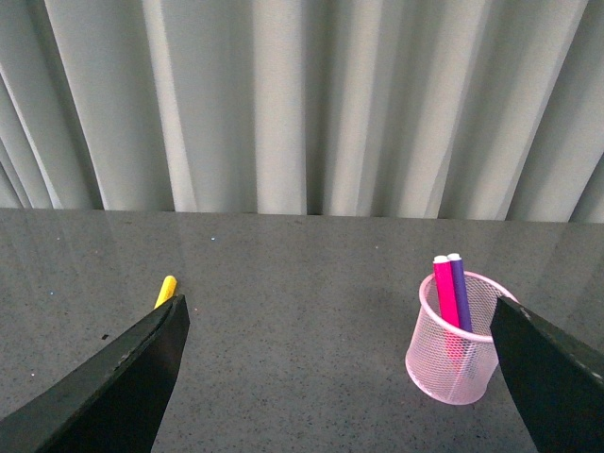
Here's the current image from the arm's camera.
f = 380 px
Does the TCP fall short of the yellow pen near column 168, row 288 after 20 cm along its heading?
Answer:
yep
Checking alignment with the pink pen near column 444, row 276: does the arm go left or right? Tell me briefly.
Answer:
The answer is right.
left or right to line up w/ the yellow pen near column 168, row 288? Tell me briefly.
Answer:
Left, I think.
Would a 11 cm advance of the TCP along its approach vector fall short of the pink pen near column 444, row 276?
Answer:
yep
